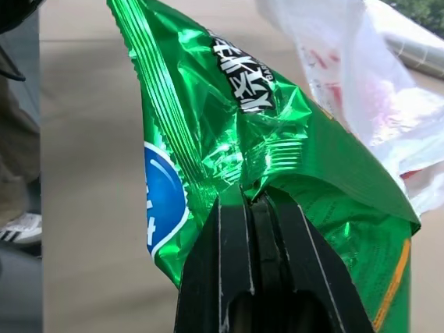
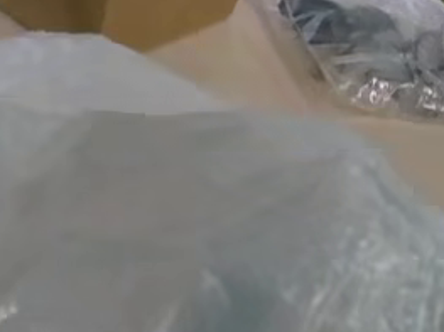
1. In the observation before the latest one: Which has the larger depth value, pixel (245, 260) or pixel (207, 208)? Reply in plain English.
The more distant is pixel (207, 208).
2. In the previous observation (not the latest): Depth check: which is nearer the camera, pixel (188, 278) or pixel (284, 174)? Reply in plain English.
That would be pixel (188, 278).
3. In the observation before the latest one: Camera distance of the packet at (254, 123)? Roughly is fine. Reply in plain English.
Somewhere near 106 millimetres.
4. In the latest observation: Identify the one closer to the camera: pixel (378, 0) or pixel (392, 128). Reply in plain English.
pixel (392, 128)
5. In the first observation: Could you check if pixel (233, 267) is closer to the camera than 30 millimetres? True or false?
False
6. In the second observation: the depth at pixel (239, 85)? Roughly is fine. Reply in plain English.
Around 507 millimetres.
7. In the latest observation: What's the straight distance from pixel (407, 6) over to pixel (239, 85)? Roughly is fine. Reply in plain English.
261 millimetres
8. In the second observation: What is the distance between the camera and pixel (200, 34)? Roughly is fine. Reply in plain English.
Looks like 546 millimetres.
